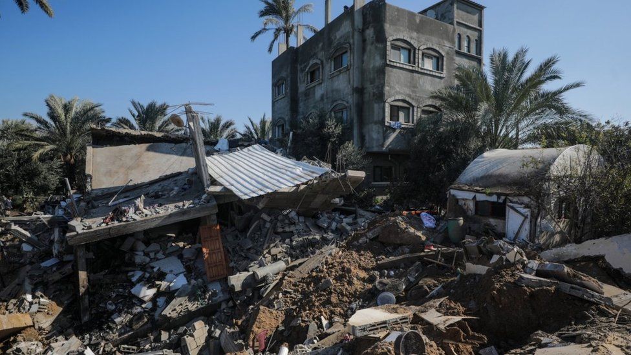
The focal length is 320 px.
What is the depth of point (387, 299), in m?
6.58
